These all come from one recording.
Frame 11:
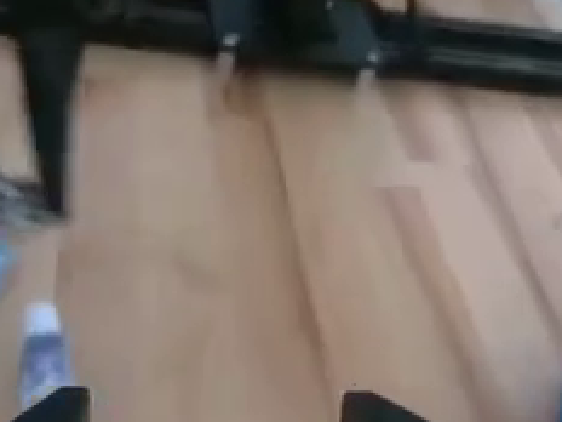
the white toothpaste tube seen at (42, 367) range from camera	0.330 m
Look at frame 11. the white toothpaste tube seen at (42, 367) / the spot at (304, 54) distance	0.338 m
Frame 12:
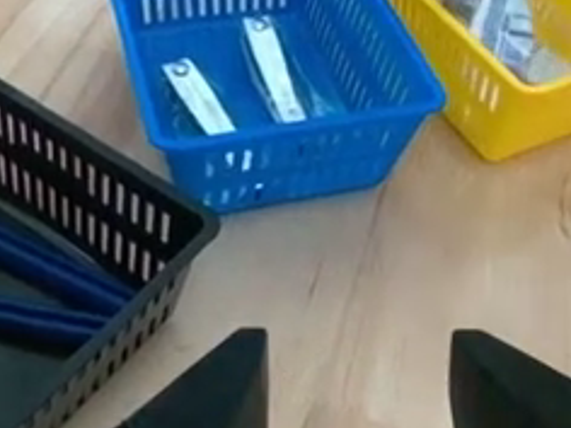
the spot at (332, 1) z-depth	0.376 m
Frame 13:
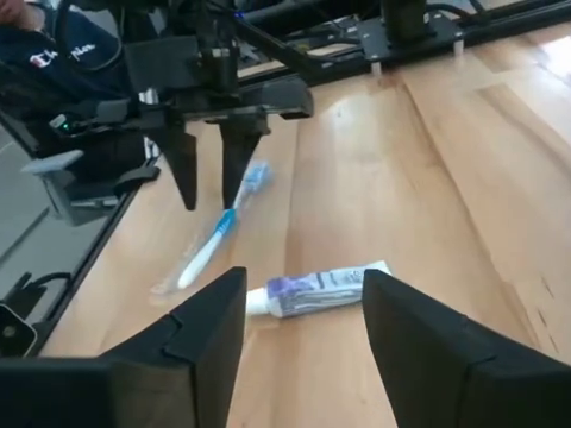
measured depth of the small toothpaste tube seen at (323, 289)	0.247 m
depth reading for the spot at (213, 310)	0.076 m
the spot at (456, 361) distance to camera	0.062 m
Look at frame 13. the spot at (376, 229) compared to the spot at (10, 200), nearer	The spot at (376, 229)
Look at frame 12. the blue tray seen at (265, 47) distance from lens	0.375 m
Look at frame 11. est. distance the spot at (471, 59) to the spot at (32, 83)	0.483 m
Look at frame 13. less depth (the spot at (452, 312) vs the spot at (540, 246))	The spot at (452, 312)
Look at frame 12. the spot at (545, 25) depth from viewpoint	0.418 m
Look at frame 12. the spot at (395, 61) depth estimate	0.325 m
